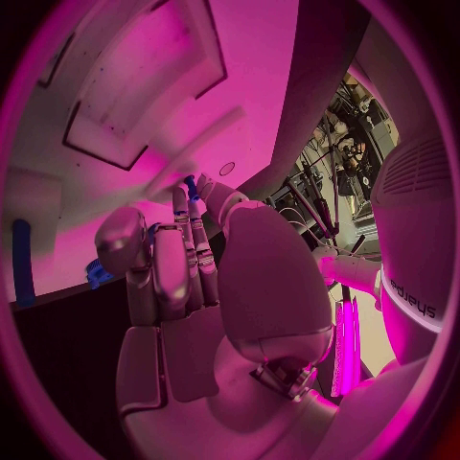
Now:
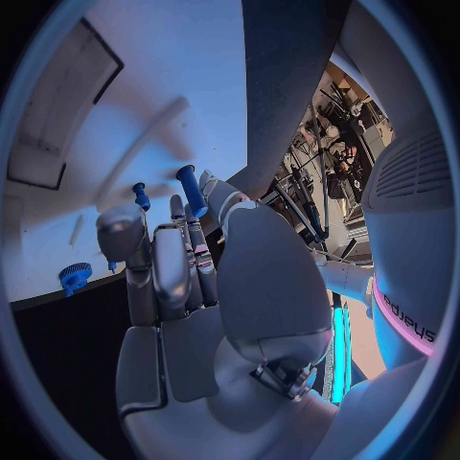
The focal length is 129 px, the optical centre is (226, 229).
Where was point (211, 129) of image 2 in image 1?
[253, 133]
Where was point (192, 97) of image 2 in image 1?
[247, 106]
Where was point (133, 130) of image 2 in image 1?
[199, 127]
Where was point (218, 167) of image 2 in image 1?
[247, 165]
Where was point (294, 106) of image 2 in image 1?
[314, 113]
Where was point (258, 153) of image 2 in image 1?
[280, 153]
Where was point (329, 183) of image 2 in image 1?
[338, 180]
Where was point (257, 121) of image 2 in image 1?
[285, 126]
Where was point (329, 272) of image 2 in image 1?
[339, 266]
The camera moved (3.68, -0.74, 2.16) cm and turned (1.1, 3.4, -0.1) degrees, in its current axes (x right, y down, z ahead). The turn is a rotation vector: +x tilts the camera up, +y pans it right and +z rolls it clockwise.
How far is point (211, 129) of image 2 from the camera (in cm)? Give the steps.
In image 1: (253, 133)
Lens distortion: too large to triangulate
Depth ≈ 10.9 cm
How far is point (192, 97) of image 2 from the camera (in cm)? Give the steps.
In image 1: (247, 106)
Lens distortion: too large to triangulate
Depth ≈ 7.1 cm
